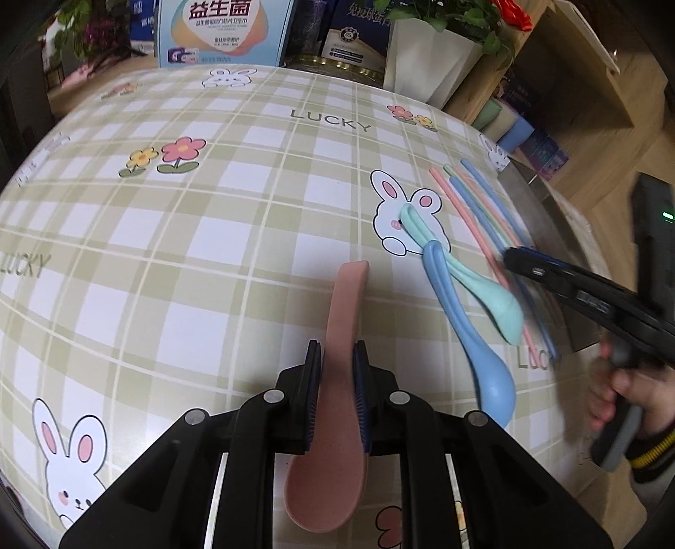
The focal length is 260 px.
- From where the camera sits, does pixel x=304, y=228 lie nearer than pixel x=164, y=286? Write 1 for yes and 0 for no.
- 0
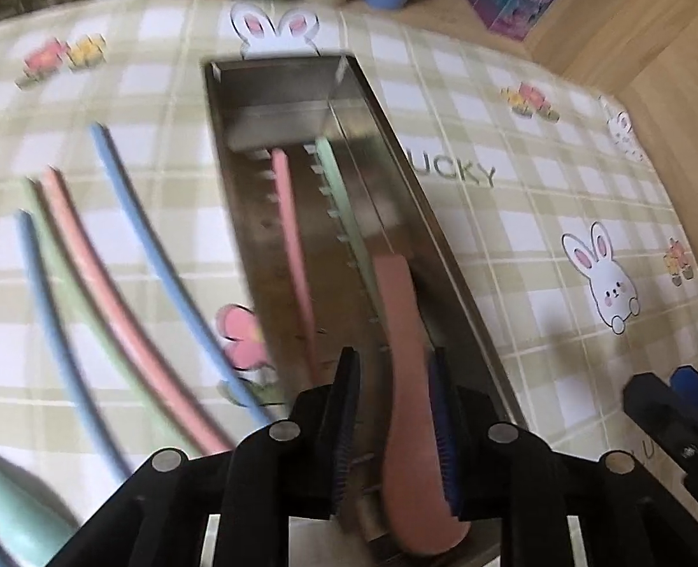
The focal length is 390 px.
- From where the camera sits, does pixel x=504, y=328 lie nearer than pixel x=614, y=267? Write 1 for yes and 0 for no.
- 1
